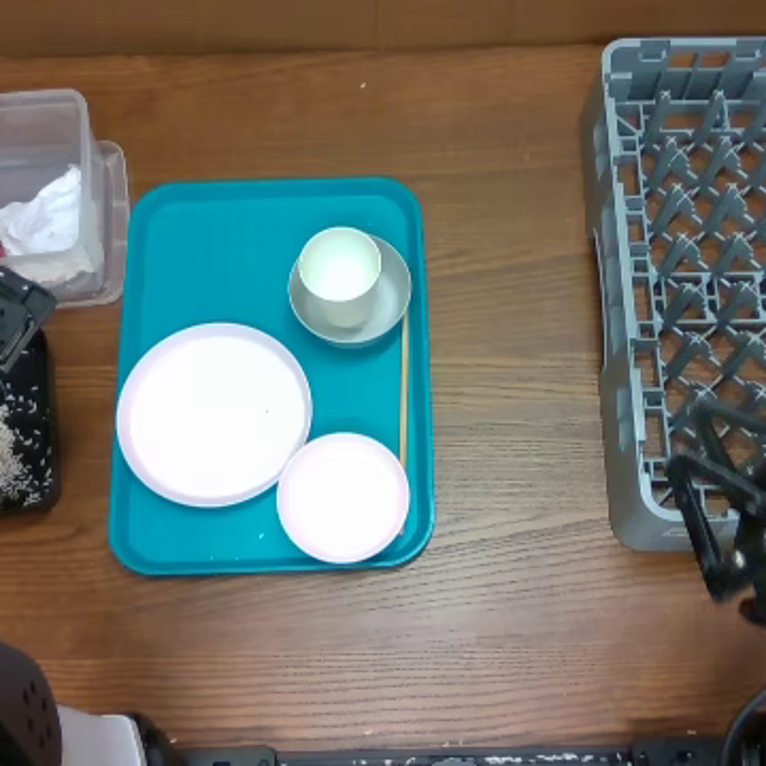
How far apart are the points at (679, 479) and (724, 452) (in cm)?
10.3
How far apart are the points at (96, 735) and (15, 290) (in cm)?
31.7
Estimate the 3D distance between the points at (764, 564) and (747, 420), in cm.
12.4
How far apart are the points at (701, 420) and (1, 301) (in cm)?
48.0
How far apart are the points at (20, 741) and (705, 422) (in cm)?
41.5
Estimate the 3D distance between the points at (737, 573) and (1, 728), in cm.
35.9
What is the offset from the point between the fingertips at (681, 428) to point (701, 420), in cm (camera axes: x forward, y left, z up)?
4.1, -2.4, 0.3
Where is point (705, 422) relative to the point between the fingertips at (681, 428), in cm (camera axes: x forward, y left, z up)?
4.1, -2.6, 0.2
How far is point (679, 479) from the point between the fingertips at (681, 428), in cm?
5.3
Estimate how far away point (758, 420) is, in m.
0.582
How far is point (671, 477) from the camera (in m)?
0.512
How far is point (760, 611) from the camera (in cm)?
51.3
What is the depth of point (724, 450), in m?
0.599
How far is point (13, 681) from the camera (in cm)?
45.2
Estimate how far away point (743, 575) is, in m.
0.494
